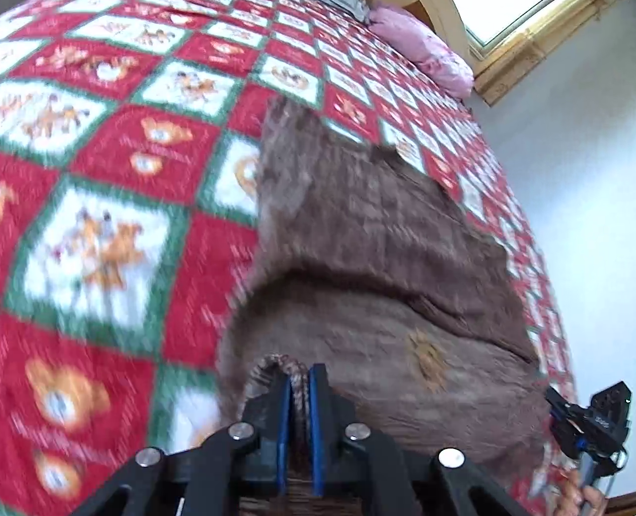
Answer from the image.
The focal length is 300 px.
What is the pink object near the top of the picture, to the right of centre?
A pillow
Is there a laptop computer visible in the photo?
No, there is no laptop computer visible.
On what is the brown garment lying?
On a patterned bedspread
Looking at this photo, what's the depth of the brown knitted sweater at pixel 372,275?
about 218 millimeters
For this image, is the camera closer to the pink pillow at pixel 422,56 or not, when compared with point 420,222?
no
Identify the one closer to the camera: point 70,141 or point 425,152.
point 70,141
